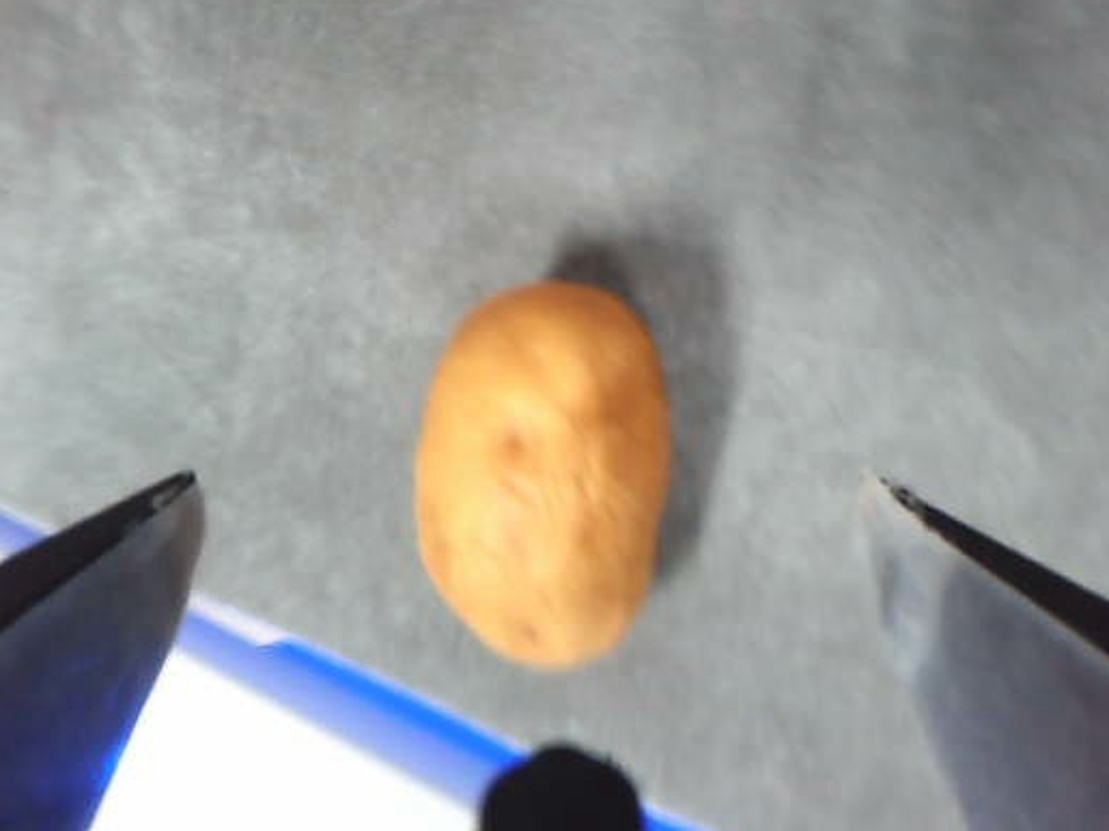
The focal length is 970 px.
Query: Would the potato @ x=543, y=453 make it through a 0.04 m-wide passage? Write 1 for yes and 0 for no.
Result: 0
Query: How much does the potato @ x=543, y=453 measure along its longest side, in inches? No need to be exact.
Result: Looks like 4 in.
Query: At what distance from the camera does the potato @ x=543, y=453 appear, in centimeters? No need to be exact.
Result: I'd estimate 22 cm.
